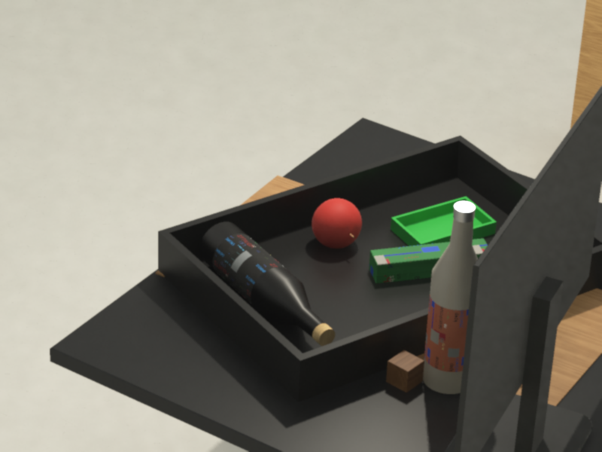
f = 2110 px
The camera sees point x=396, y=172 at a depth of 355 centimetres.
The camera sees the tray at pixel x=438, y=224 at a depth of 350 centimetres.
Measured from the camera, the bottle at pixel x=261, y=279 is 323 centimetres away.
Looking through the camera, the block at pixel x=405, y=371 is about 310 centimetres away.
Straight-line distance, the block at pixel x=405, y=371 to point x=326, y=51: 237 centimetres.
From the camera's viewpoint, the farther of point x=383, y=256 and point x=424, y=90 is point x=424, y=90.
